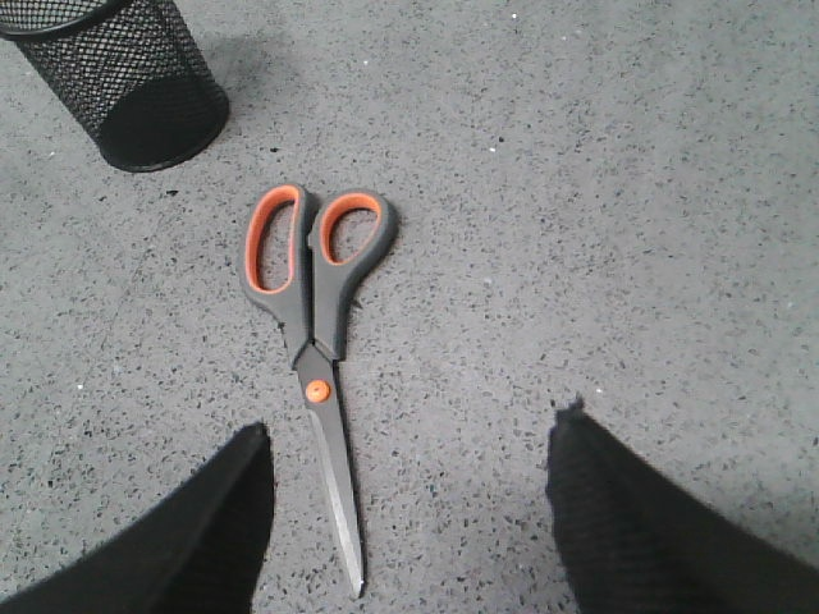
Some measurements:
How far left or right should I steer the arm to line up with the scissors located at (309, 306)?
Around 1.8 in to the left.

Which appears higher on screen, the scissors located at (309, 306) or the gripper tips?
In the 2D image, the scissors located at (309, 306) appears higher than the gripper tips.

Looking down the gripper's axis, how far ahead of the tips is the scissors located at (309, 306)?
Approximately 6.8 in.

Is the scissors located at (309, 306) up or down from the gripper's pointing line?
Shift down.

